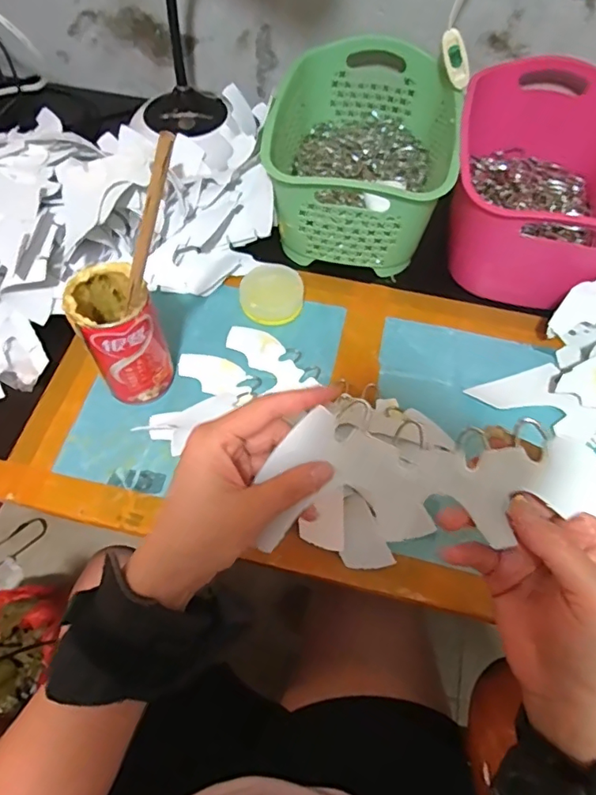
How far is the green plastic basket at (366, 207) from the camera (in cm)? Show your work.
Endpoints: (379, 36), (379, 277)
Actual span ≈ 27.7 cm
Span in pixels = 277 − 36 = 241 px
Focal length ≈ 520 px
Depth = focal length × actual span / span in pixels = 520 × 27.7 / 241 = 59.8 cm
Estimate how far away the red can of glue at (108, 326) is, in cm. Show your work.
Endpoints: (84, 268), (161, 396)
Actual span ≈ 13.2 cm
Span in pixels = √((161 − 84)² + (396 − 268)²) = 149 px
Depth = focal length × actual span / span in pixels = 520 × 13.2 / 149 = 46.1 cm
